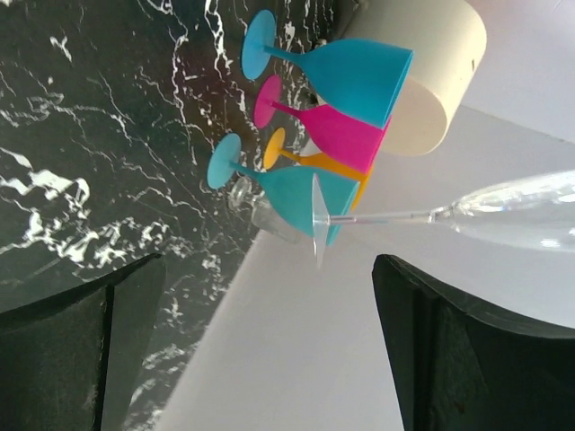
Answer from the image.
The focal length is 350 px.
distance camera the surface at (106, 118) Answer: about 24.6 cm
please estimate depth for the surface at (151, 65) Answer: about 26.4 cm
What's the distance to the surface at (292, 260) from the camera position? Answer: about 76.4 cm
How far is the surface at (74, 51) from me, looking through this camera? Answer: about 20.4 cm
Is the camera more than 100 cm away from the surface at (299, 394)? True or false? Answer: false
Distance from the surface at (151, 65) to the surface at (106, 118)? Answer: about 5.4 cm
